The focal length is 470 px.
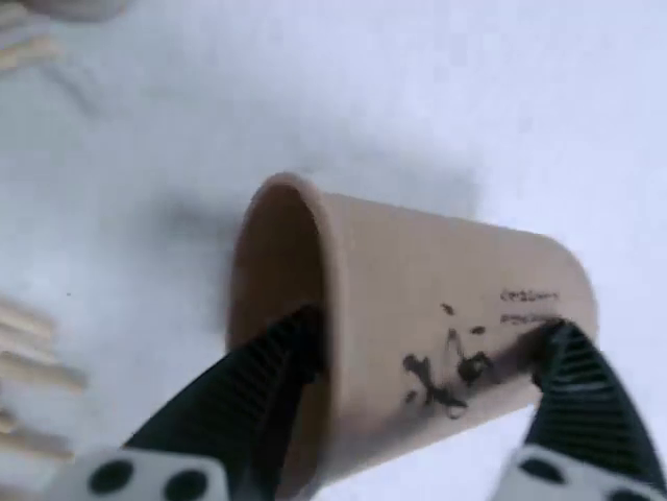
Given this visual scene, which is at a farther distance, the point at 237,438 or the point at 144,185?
the point at 144,185

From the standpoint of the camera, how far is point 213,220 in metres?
0.15

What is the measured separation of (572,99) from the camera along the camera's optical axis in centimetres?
16.8

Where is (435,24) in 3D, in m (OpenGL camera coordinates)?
(0.030, 0.073, -0.153)

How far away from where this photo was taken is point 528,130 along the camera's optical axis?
16.6cm

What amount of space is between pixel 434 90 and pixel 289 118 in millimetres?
49

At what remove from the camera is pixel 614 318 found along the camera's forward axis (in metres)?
0.19

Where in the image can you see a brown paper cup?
(417,313)

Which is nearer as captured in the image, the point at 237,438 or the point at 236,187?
the point at 237,438

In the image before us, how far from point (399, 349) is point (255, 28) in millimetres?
105

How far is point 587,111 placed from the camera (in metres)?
0.17

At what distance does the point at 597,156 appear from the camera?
0.573ft

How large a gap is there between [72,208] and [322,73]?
85mm

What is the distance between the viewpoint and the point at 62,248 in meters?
0.14

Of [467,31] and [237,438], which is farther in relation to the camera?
[467,31]

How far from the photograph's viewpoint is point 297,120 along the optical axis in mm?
148

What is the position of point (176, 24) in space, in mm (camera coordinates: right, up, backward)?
(-48, 65, -136)

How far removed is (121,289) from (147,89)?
61 millimetres
